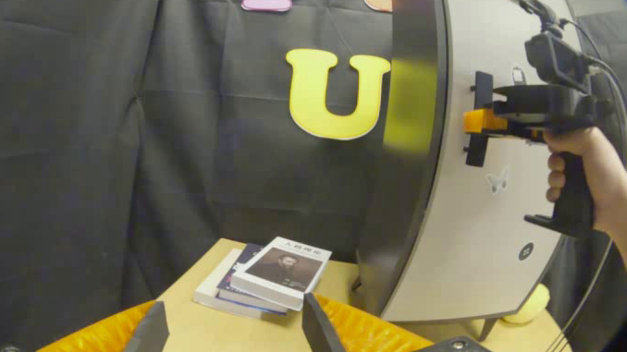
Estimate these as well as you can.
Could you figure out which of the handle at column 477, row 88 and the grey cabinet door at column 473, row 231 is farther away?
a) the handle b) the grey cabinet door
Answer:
b
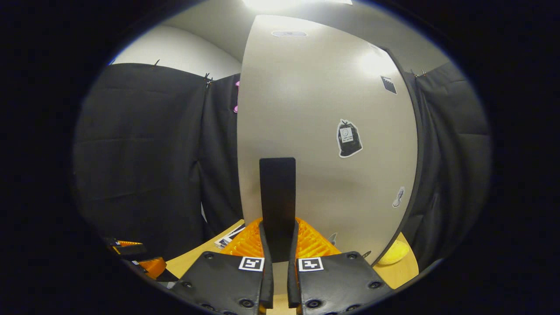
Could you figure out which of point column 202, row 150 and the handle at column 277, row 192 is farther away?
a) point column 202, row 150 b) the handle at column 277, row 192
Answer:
a
